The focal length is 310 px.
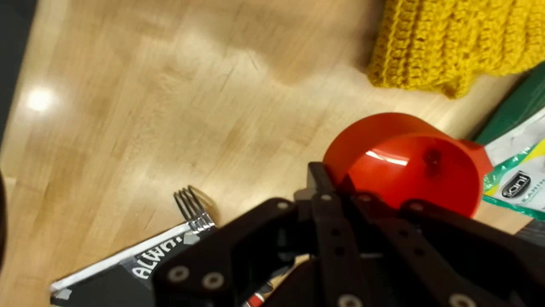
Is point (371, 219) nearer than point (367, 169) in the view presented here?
Yes

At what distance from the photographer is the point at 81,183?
319mm

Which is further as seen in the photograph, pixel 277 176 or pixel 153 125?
pixel 277 176

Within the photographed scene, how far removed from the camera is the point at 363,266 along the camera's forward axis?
0.09 meters

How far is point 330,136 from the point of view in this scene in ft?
1.05

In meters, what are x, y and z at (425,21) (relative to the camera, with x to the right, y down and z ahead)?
(0.109, -0.094, 0.223)

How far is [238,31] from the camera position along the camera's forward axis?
0.26 m

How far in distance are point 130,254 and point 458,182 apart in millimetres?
348

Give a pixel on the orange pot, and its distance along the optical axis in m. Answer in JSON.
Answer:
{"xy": [409, 170], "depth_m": 0.191}

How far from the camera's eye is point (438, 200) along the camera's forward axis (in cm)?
17.6

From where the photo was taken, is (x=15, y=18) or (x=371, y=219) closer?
(x=371, y=219)

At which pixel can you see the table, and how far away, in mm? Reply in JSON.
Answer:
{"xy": [149, 119], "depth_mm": 293}

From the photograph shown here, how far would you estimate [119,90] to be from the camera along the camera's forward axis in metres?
0.28

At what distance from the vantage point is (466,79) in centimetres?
25.0

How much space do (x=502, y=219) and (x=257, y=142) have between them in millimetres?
357

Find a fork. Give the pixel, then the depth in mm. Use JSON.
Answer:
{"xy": [191, 209], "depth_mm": 345}

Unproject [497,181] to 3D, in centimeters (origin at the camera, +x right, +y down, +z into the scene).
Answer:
(22.8, 2.8, 31.8)

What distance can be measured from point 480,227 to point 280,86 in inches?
8.32

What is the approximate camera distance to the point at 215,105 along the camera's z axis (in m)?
0.29

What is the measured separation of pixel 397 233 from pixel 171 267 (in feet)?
0.23
